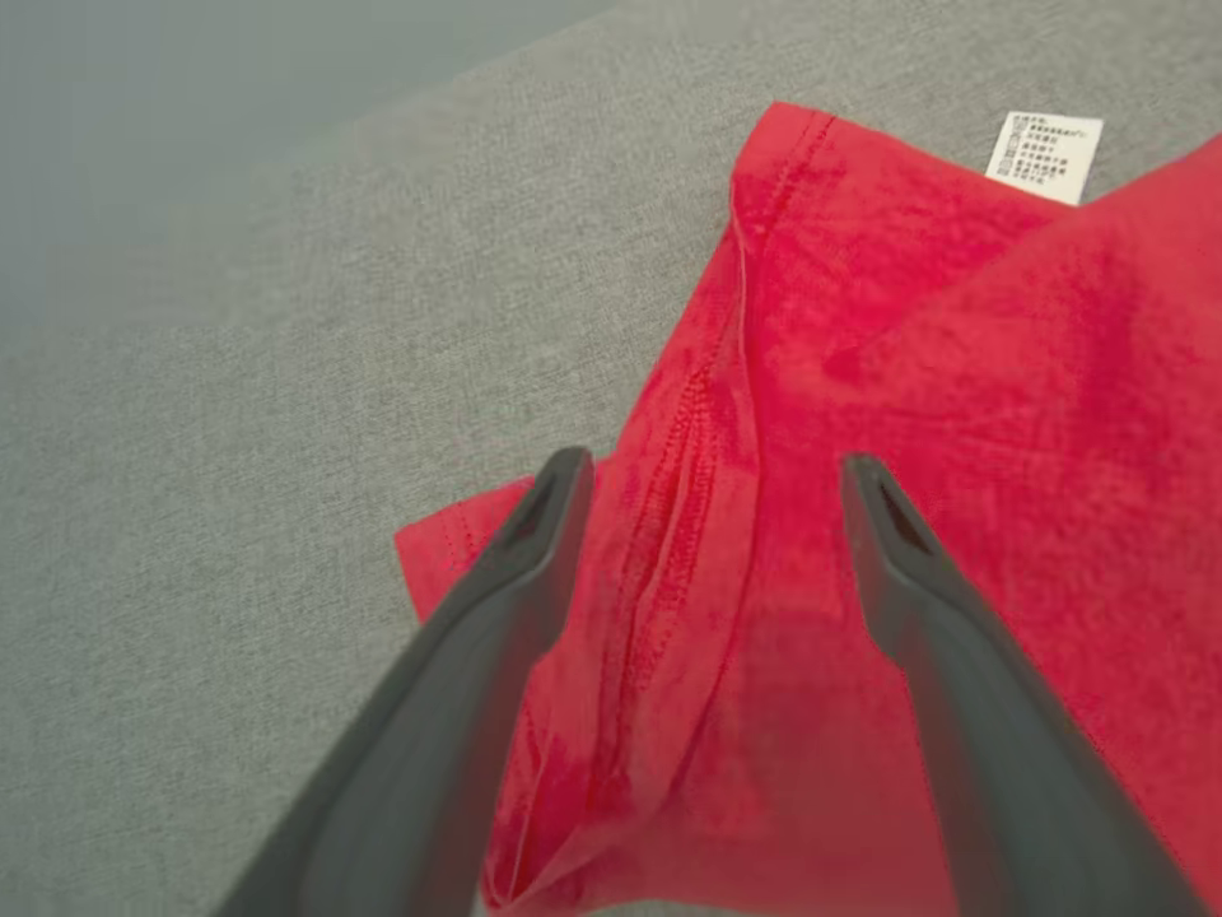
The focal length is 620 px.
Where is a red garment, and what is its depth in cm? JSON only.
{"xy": [1170, 383], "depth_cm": 12.6}
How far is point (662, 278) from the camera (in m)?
0.18
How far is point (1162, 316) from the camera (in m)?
0.13
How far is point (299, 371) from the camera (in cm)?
20.0
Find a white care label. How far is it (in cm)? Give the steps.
Location: (1039, 163)
Opposite edges: (999, 135), (1090, 164)
Size in pixels = sqrt((1090 - 999)^2 + (164 - 135)^2) = 96 px
True size: about 2.6 cm
Depth = focal length * true size / size in pixels = 620 * 2.6 / 96 = 16.8 cm
